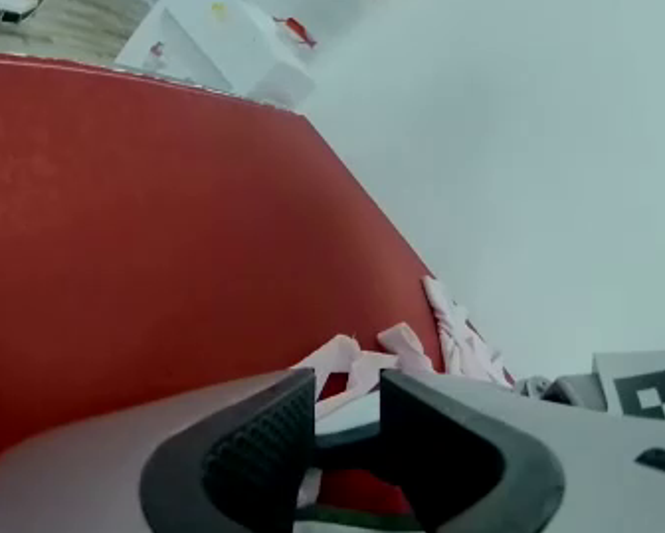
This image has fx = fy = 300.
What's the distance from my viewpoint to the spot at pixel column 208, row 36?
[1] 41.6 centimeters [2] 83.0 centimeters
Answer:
1
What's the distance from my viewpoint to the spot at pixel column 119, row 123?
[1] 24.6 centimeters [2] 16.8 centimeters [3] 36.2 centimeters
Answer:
2
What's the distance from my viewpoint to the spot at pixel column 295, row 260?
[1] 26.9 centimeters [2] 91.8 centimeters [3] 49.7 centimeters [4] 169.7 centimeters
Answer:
1
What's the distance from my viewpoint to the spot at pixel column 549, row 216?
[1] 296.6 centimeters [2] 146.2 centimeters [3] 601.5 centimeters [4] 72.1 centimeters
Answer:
4
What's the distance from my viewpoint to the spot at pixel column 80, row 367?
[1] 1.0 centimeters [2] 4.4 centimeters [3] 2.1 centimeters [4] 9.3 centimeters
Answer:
4
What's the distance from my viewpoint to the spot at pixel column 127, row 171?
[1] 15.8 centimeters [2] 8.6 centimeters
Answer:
1
